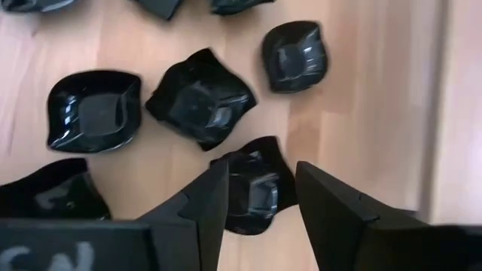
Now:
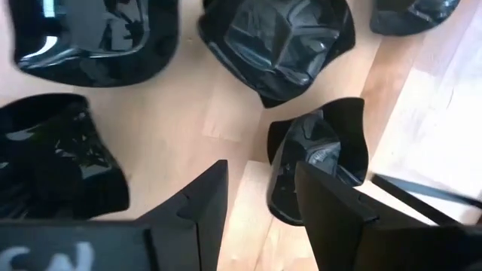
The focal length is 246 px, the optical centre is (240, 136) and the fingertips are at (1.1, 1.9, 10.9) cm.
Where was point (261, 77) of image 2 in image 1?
[196, 133]
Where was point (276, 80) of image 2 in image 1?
[208, 133]
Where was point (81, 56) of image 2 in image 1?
[87, 136]
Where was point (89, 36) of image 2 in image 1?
[92, 125]
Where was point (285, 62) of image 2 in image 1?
[210, 121]
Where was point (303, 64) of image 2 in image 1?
[222, 120]
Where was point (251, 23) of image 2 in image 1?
[183, 104]
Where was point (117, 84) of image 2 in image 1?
[109, 150]
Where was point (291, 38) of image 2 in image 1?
[216, 107]
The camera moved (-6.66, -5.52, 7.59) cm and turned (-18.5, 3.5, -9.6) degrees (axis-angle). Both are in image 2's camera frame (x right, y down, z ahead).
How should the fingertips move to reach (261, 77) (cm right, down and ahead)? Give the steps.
In image 1: (196, 133)
Lens distortion: small
Corrected for the turn = (196, 133) rotated by (18.5, -3.5, 9.6) degrees = (185, 41)
Disparity in x = 185 - 261 = -76 px
Pixels from centre = 185 - 240 = -55 px
Depth = (focal length * move right - pixels from centre * move ahead) / disparity = (246 * (-6.66) - (-55) * 7.59) / (-76) = (-1638.36 - (-417.45)) / (-76) = -1220.91 / (-76) = 16.1 cm
Right of the camera = (x - centre x) * depth / focal length = (261 - 240) * 16.1 / 246 = 1.4 cm
Down from the camera = (y - centre y) * depth / focal length = (77 - 136) * 16.1 / 246 = -3.9 cm
From the fingertips = (right, down, depth) - fingertips = (1.4, -3.9, 16.1) - (1.1, 1.9, 10.9) = (0.3, -5.8, 5.2) cm
Between the fingers? no
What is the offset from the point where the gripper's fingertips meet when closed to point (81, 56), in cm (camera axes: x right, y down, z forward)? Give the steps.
In image 1: (87, 136)
Lens distortion: small
Corrected for the turn = (87, 136) rotated by (18.5, -3.5, 9.6) degrees = (62, 21)
Disparity in y = 21 - 56 = -35 px
Pixels from centre = 21 - 136 = -115 px
Depth = (focal length * move down - pixels from centre * move ahead) / disparity = (246 * (-5.52) - (-115) * 7.59) / (-35) = (-1357.92 - (-872.85)) / (-35) = -485.07 / (-35) = 13.9 cm
Right of the camera = (x - centre x) * depth / focal length = (81 - 240) * 13.9 / 246 = -9.0 cm
Down from the camera = (y - centre y) * depth / focal length = (56 - 136) * 13.9 / 246 = -4.5 cm
From the fingertips = (right, down, depth) - fingertips = (-9.0, -4.5, 13.9) - (1.1, 1.9, 10.9) = (-10.1, -6.4, 3.0) cm
Between the fingers? no
